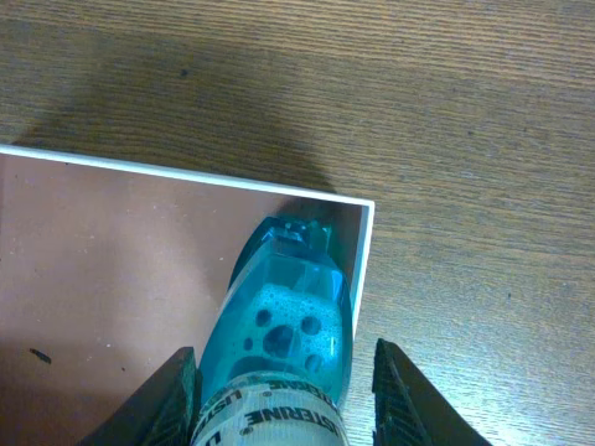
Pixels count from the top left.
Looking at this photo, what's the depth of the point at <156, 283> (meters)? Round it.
0.23 m.

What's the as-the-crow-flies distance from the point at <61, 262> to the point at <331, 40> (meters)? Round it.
0.20 m.

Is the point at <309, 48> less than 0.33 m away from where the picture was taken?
Yes.

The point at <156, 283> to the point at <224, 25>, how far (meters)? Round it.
0.15 m.

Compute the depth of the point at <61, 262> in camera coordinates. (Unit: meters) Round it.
0.23 m.

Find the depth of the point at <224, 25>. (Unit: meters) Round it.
0.22 m.

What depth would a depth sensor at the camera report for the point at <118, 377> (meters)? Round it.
0.23 m.

